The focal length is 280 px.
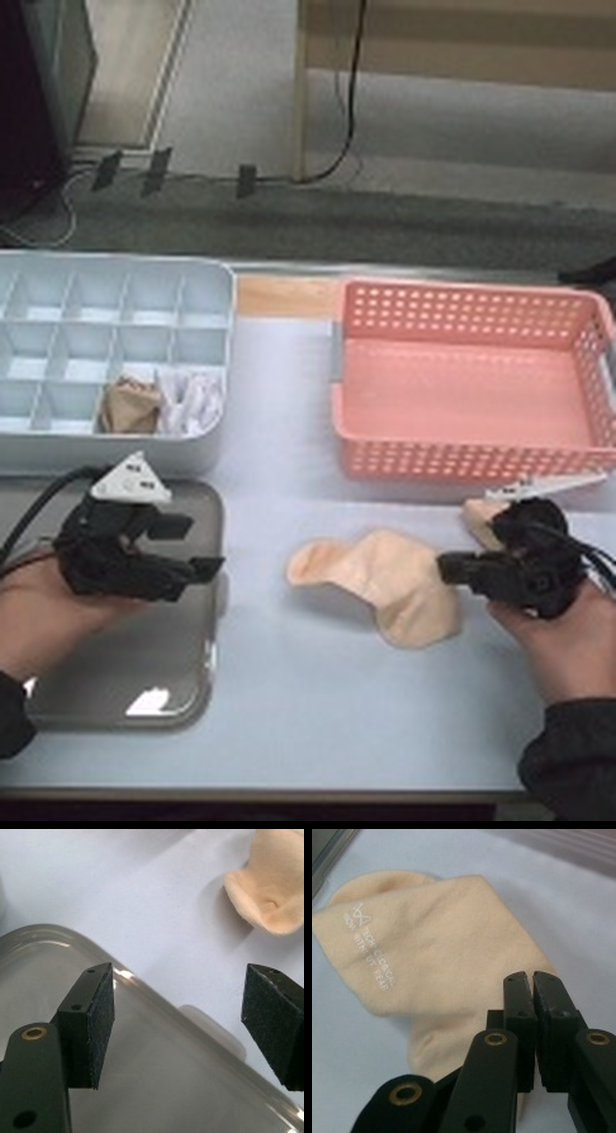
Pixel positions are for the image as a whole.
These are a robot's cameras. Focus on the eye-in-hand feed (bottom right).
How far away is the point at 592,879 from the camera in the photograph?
0.140m

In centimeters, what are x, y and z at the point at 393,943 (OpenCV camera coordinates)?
(-2.9, -1.6, 12.1)

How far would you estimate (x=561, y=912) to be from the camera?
0.469ft

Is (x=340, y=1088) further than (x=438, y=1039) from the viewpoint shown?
Yes

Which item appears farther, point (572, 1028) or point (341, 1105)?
point (341, 1105)

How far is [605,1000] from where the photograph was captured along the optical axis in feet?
0.399

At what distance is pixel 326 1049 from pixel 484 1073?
0.505ft

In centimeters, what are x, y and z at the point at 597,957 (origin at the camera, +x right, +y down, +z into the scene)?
(6.6, -1.2, 12.8)

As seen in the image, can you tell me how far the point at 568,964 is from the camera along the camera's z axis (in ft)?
0.439

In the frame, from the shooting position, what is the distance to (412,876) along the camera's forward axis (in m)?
0.156

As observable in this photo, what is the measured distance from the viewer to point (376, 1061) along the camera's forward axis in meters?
0.166

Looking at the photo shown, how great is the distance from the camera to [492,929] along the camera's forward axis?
112mm

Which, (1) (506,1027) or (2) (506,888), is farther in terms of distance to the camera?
(2) (506,888)

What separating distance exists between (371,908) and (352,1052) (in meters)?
0.092

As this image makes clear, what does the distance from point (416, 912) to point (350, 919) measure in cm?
3.4

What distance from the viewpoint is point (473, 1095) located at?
5.5cm
